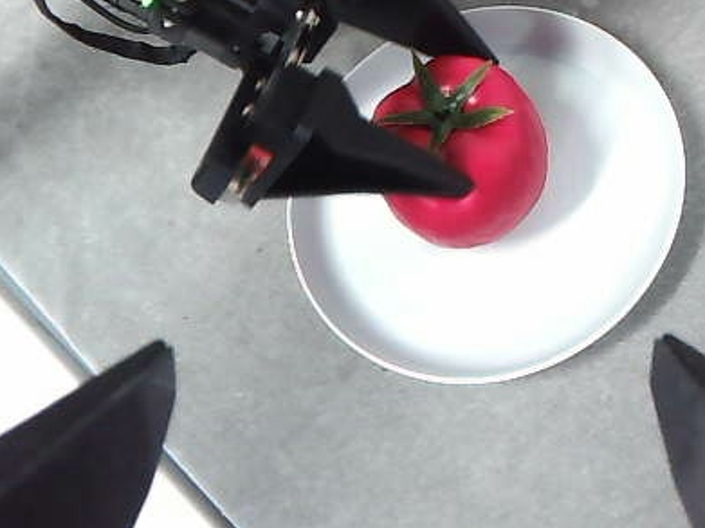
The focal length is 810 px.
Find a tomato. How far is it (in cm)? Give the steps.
Position in the image: (489, 163)
Opposite edges: (449, 56), (479, 243)
Span in pixels = √((479 - 449)² + (243 - 56)²) = 189 px
True span ≈ 8.2 cm
Distance from the camera = focal length · true span / span in pixels = 810 · 8.2 / 189 = 35.1 cm
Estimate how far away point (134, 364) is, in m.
0.110
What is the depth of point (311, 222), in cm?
39.9
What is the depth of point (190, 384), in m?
0.398
